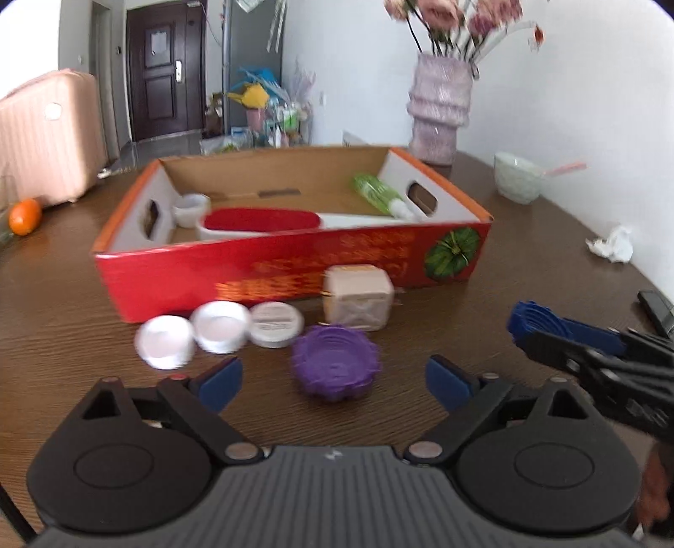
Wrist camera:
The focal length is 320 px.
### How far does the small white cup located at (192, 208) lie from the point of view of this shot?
approx. 324 millimeters

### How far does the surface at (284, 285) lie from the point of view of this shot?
approx. 239 millimeters

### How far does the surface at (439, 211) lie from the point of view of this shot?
approx. 328 millimeters

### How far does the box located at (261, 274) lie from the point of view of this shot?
approx. 227 millimeters

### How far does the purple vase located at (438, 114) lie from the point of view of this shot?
approx. 544 millimeters

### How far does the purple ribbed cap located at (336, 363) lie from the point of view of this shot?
approx. 189 millimeters

